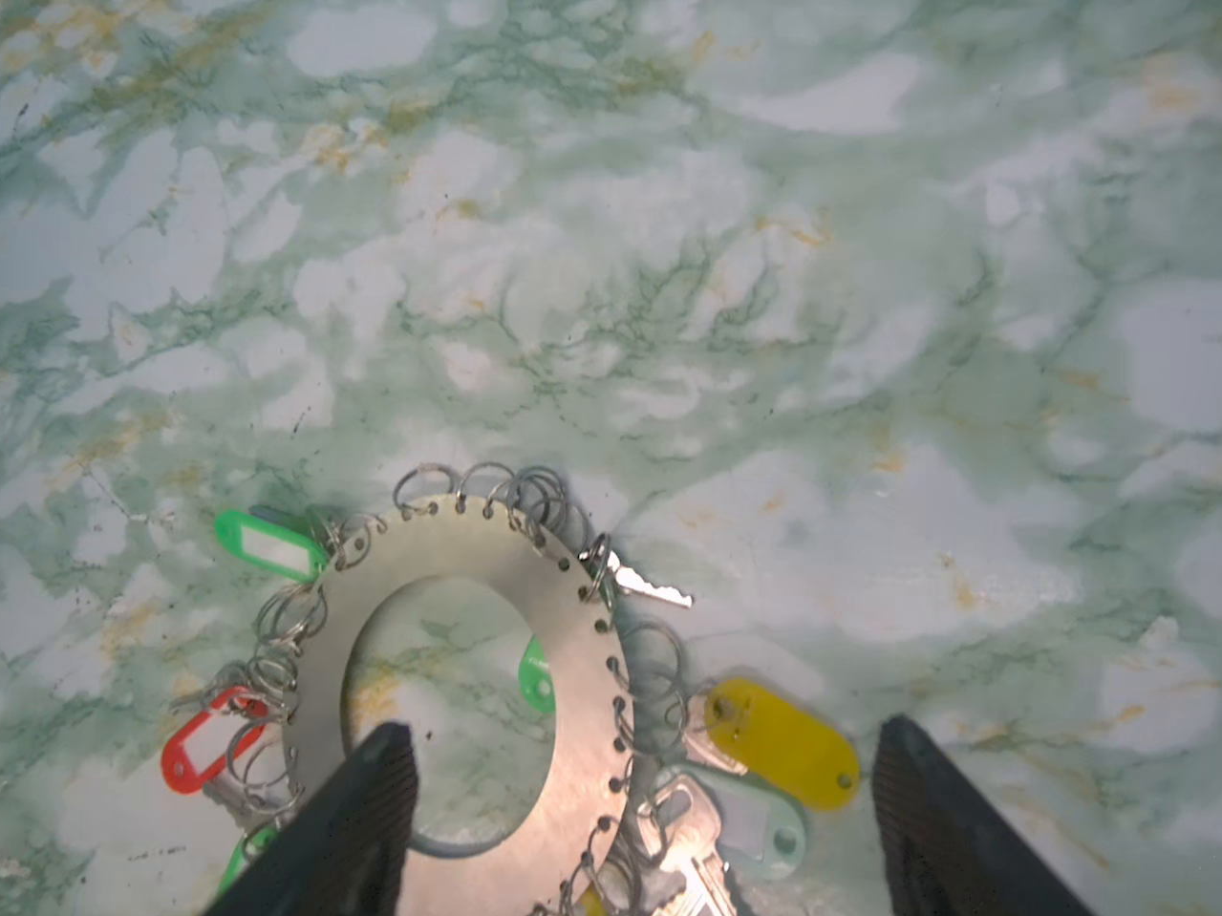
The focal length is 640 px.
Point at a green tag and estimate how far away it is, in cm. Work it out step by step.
Pixel: (267, 545)
Edges: (215, 525), (322, 567)
Size in pixels = sqrt((322 - 215)^2 + (567 - 525)^2) = 115 px
Actual size ≈ 4.7 cm
Depth = focal length * actual size / size in pixels = 640 * 4.7 / 115 = 26.2 cm
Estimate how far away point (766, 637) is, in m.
0.21
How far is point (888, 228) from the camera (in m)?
0.23
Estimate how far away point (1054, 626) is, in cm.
18.9
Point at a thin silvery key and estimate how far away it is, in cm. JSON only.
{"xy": [688, 832], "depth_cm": 20.2}
